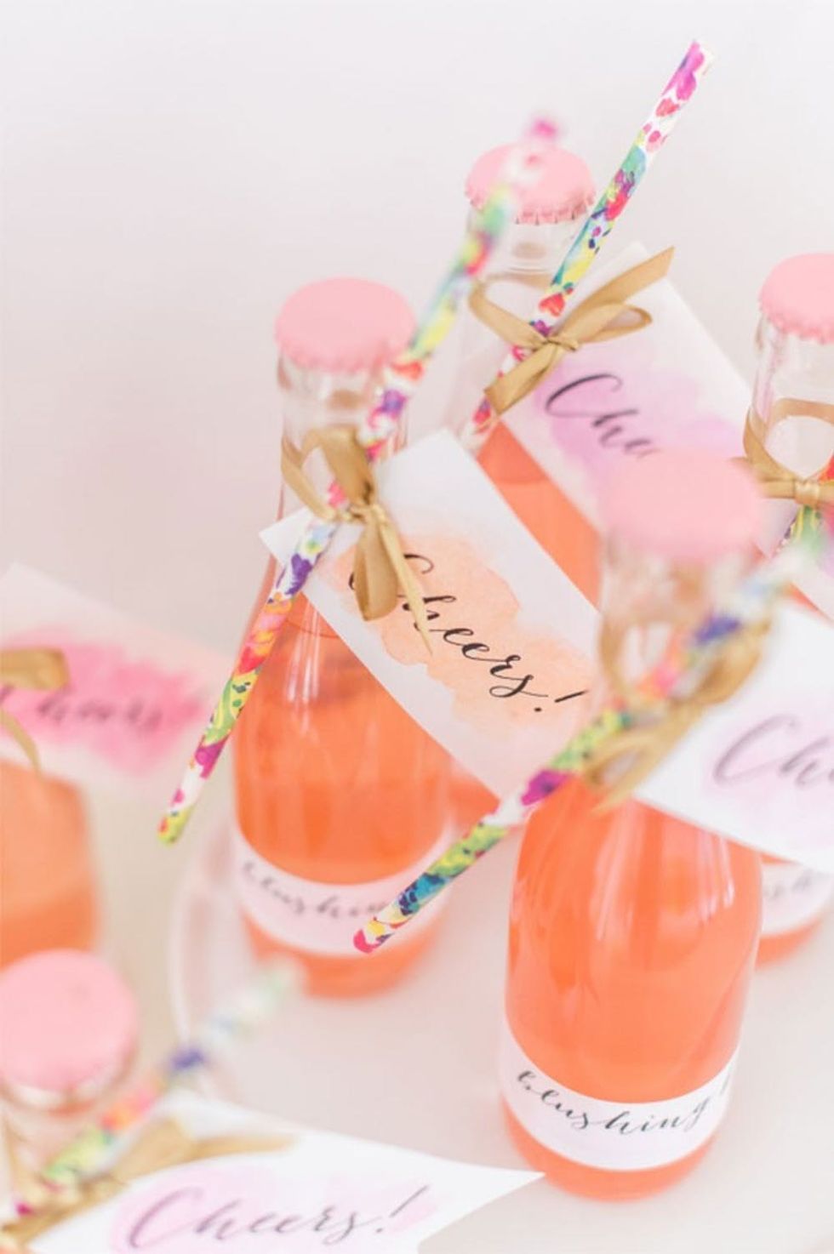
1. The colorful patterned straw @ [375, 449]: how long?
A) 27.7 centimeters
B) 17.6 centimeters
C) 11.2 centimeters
B
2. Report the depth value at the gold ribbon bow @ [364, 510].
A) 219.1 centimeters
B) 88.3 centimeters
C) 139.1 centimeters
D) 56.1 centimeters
D
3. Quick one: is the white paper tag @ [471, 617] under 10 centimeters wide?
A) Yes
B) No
A
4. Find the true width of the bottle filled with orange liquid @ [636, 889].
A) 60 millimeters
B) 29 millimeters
A
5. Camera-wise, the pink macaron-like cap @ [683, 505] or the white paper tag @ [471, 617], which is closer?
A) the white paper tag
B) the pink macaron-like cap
B
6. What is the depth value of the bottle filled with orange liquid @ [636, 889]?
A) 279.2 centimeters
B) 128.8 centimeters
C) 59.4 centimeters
C
